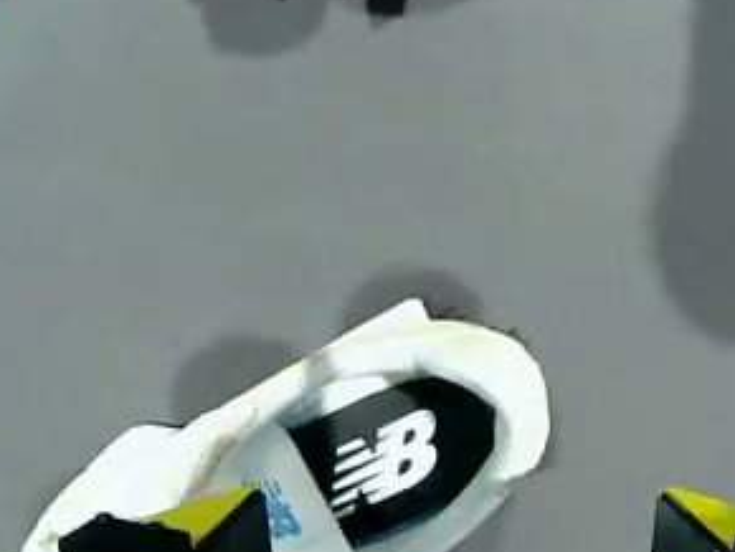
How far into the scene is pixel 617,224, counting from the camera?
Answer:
Around 276 millimetres.
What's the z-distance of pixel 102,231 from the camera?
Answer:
Around 266 millimetres.
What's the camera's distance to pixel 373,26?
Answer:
Around 290 millimetres.
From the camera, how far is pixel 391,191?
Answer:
Around 274 millimetres.
